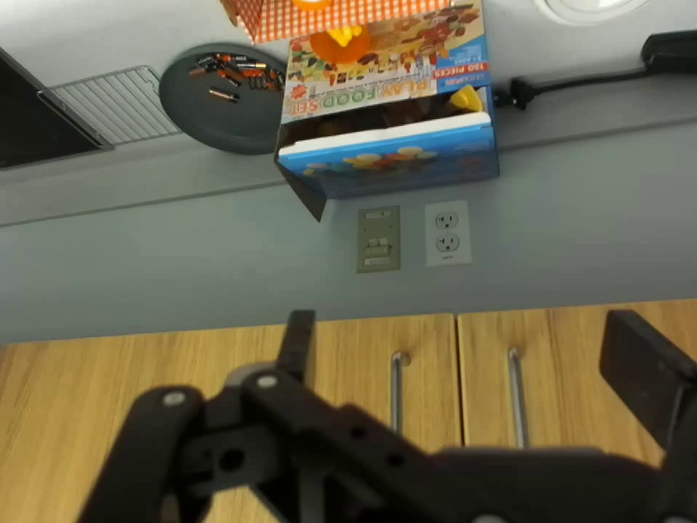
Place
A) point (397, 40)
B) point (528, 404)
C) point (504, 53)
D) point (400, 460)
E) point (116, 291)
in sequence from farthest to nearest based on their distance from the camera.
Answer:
point (116, 291), point (504, 53), point (397, 40), point (528, 404), point (400, 460)

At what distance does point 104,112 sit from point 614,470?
41.92 inches

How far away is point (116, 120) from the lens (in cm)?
100.1

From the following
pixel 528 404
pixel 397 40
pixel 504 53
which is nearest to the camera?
pixel 528 404

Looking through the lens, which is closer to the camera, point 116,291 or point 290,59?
point 290,59

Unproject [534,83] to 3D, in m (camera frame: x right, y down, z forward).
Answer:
(0.303, -0.290, 0.868)

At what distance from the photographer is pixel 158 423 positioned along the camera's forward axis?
10.1cm

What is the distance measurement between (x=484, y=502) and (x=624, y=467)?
1.35 inches

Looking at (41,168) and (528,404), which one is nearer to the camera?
(528,404)

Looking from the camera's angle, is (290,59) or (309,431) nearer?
(309,431)

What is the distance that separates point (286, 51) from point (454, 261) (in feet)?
1.370

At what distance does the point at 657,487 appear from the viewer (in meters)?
0.076

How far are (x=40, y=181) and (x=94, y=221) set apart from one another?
0.207m

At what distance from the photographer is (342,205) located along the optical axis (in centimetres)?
92.5

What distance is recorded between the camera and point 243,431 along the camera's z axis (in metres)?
0.112

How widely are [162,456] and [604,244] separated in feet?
2.540

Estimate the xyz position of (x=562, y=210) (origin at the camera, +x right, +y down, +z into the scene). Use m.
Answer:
(0.320, -0.077, 0.794)

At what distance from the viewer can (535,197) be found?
0.815m

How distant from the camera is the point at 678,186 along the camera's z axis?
75.4 centimetres

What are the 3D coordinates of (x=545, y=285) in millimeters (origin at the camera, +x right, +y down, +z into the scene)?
(281, 34, 758)

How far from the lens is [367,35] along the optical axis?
2.468ft

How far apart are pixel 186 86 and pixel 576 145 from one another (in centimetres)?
63.8

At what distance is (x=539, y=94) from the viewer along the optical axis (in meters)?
0.868
